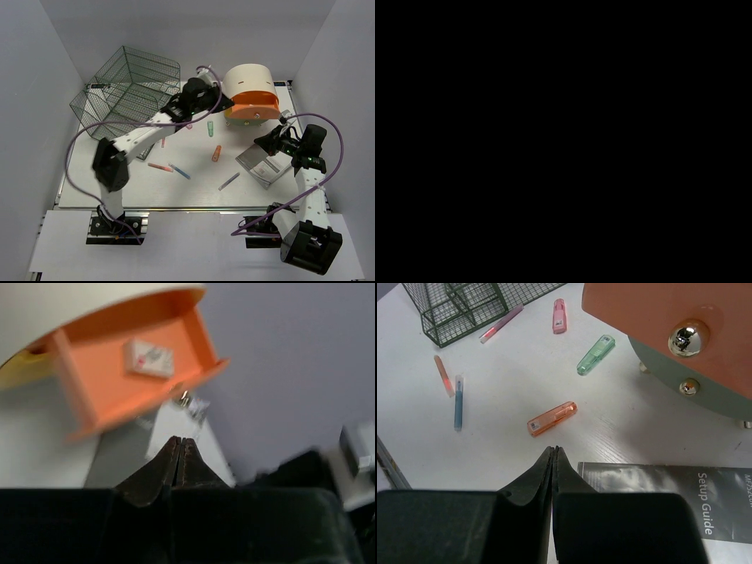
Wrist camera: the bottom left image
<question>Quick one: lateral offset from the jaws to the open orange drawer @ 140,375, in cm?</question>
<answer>left: 4.8 centimetres</answer>
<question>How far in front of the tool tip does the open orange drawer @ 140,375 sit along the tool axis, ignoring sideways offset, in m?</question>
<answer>0.128 metres</answer>
